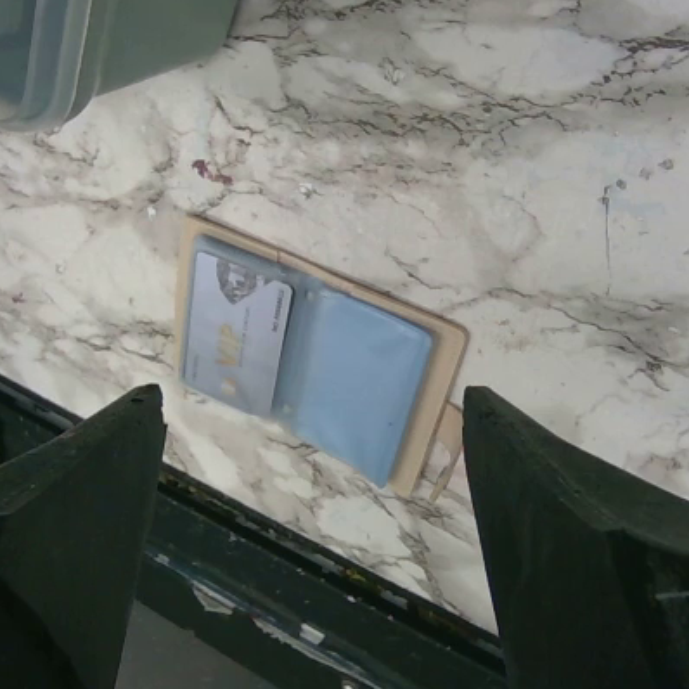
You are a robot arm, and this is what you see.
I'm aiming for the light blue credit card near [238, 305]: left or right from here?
left
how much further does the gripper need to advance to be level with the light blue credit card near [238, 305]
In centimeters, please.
14.5
